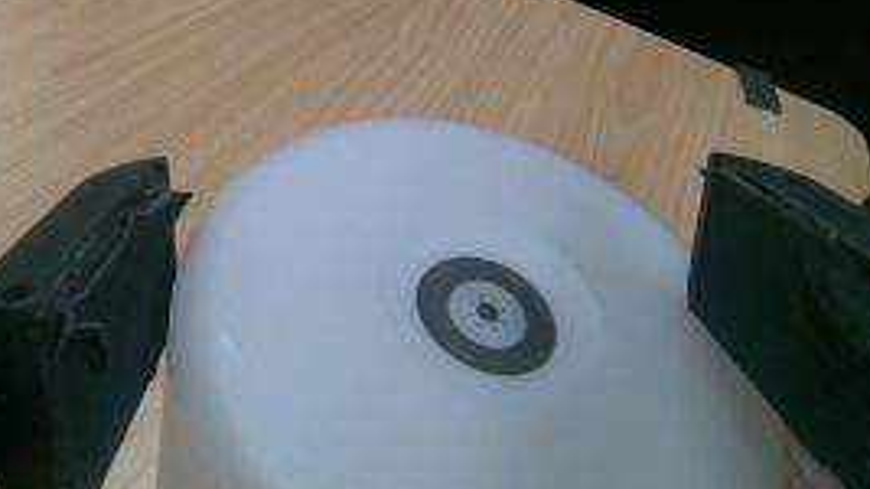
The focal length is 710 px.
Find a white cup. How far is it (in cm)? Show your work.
Pixel: (467, 356)
Edges: (171, 334), (705, 334)
Apparent size = 705 − 171 = 534 px
Actual size ≈ 6.6 cm
Depth = focal length × actual size / apparent size = 710 × 6.6 / 534 = 8.8 cm
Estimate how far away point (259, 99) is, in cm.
31.2
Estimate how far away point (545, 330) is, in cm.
8.6
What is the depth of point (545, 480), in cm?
7.1
